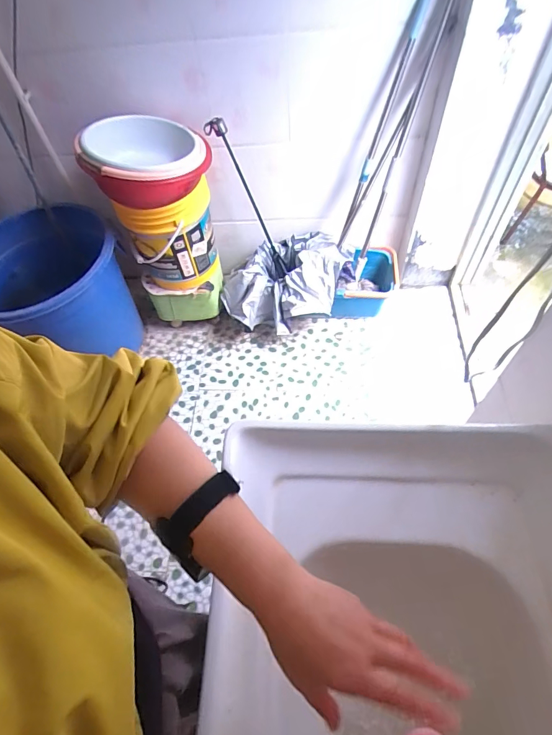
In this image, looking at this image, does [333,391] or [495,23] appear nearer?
[495,23]

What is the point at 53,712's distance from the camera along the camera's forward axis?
19.6 centimetres

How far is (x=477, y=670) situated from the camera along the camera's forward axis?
0.46 m

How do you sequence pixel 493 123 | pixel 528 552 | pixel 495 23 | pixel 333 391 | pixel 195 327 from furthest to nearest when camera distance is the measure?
pixel 195 327
pixel 333 391
pixel 493 123
pixel 495 23
pixel 528 552

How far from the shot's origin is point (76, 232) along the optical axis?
1.40m

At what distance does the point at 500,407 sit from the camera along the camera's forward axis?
75.6cm

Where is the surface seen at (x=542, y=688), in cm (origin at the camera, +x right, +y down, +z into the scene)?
(27.3, 32.9, 42.9)

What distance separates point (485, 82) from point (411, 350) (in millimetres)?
875

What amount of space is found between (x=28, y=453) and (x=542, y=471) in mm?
524

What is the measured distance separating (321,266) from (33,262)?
44.27 inches

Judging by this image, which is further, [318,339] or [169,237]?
[318,339]

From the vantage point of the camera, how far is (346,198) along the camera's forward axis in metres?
1.44

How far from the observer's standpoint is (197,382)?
5.165 ft

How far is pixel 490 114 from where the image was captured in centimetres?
115.5

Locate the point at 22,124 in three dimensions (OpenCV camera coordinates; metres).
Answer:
(-0.778, -0.747, 1.206)

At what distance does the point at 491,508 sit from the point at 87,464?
456mm

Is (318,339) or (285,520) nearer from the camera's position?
(285,520)

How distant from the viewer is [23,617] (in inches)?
7.77

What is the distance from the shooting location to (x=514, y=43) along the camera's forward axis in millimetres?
1018

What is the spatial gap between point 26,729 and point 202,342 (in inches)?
60.35

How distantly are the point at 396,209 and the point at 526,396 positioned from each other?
0.95 m

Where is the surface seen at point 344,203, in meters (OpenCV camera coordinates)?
(0.249, -0.601, 1.470)

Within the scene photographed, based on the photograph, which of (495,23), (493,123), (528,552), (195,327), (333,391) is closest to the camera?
(528,552)
